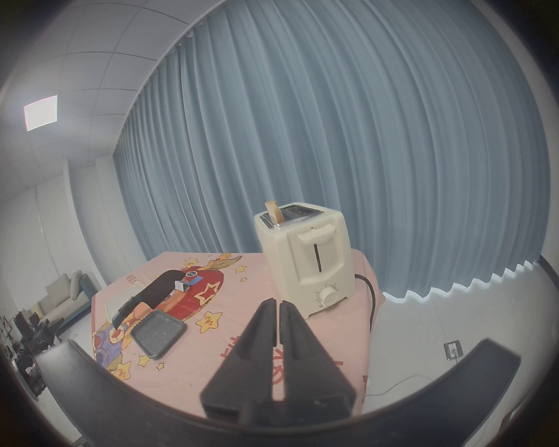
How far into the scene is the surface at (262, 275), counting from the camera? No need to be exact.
Approximately 0.39 m
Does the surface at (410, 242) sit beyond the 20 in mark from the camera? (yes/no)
Yes
